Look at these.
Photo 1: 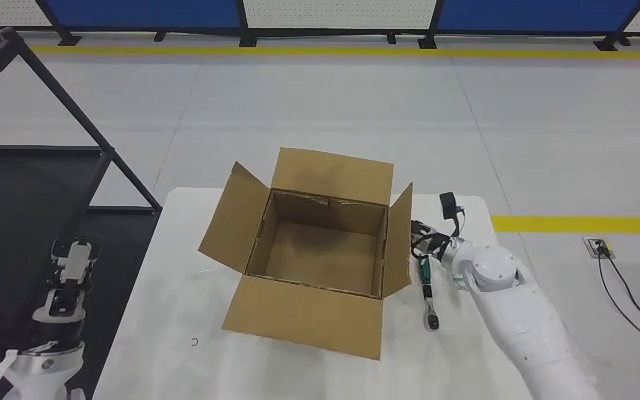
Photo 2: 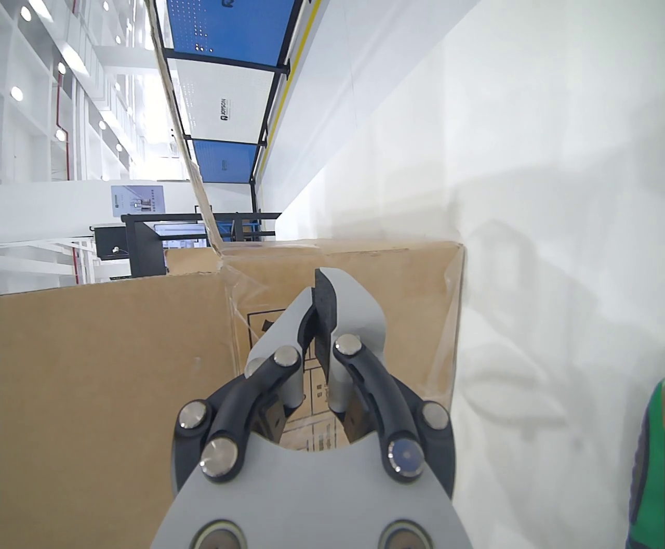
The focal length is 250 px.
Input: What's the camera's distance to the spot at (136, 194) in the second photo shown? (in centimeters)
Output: 287.3 centimetres.
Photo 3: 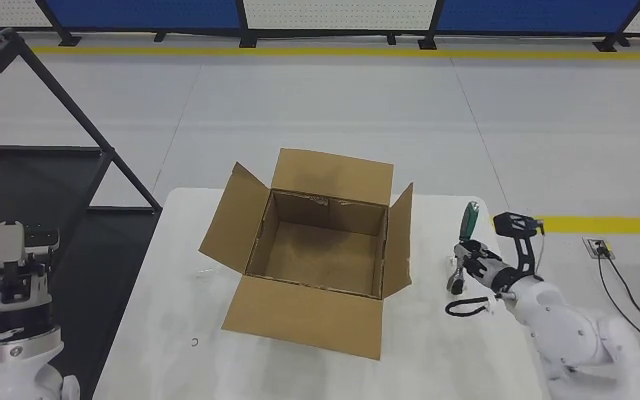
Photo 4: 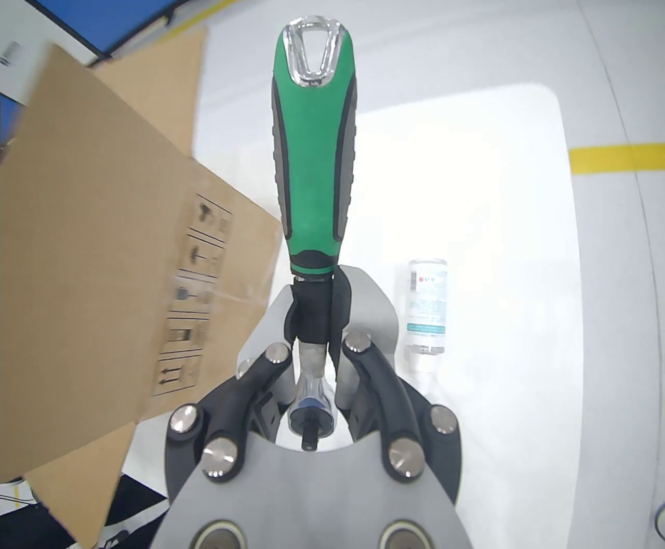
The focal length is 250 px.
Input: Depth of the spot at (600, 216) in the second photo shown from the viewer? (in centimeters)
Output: 10.8 centimetres.
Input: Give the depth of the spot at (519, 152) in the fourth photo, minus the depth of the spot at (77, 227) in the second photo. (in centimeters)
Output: -247.2 centimetres.
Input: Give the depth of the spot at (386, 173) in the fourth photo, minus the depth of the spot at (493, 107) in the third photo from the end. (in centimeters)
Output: 17.9 centimetres.
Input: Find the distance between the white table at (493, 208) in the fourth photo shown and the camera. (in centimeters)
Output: 27.3 centimetres.
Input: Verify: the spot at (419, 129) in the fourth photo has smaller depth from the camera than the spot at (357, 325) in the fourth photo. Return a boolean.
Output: False
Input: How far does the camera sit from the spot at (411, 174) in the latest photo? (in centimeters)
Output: 31.2 centimetres.
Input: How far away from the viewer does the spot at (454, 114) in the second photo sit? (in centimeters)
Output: 17.0 centimetres.
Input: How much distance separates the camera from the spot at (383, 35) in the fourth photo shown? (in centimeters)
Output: 114.4 centimetres.
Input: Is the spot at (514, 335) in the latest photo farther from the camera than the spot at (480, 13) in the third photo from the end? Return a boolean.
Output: True
